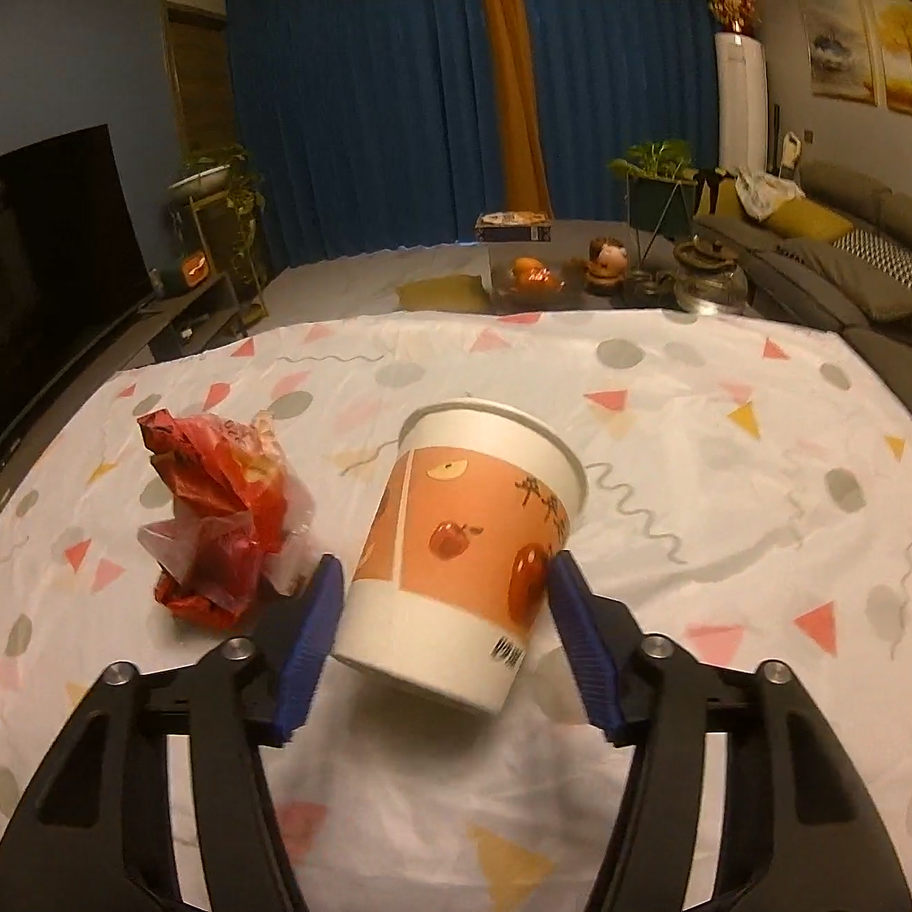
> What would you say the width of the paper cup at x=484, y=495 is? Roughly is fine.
About 5 centimeters.
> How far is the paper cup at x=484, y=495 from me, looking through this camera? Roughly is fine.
About 11 centimeters.
